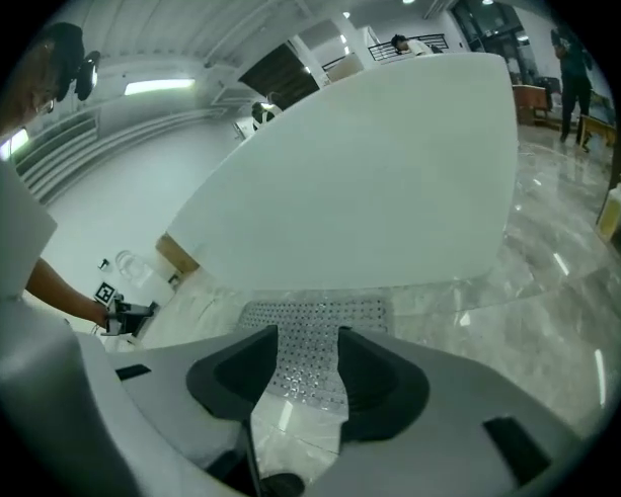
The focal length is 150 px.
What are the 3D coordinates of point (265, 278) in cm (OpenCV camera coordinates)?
(-22.5, 15.4, 74.9)

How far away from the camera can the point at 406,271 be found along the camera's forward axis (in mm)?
446

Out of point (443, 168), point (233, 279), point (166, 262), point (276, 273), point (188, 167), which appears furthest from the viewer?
point (188, 167)

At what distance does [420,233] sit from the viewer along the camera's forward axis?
356mm

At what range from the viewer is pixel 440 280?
415mm

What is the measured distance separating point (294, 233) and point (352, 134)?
330 millimetres

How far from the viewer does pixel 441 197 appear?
0.934 ft

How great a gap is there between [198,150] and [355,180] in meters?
4.127

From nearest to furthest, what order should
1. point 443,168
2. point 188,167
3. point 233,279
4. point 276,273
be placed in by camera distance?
1. point 443,168
2. point 276,273
3. point 233,279
4. point 188,167

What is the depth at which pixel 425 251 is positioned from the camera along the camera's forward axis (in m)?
0.380

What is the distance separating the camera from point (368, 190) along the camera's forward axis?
34.2 centimetres

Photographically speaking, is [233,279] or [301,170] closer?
[301,170]

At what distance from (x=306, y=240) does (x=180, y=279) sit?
2490 mm

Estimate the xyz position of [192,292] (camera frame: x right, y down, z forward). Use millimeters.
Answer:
(-1239, 458, 1348)

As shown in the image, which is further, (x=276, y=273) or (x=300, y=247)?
(x=276, y=273)

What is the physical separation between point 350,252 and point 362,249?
0.136 ft

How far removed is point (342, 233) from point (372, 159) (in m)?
0.214

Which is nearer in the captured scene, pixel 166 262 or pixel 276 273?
pixel 276 273

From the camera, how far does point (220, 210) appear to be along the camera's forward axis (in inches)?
21.02

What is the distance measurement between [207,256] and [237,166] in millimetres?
648

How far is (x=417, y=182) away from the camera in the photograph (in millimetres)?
288

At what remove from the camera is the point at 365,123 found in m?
0.254

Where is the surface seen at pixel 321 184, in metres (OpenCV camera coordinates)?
(0.028, -0.162, 0.371)
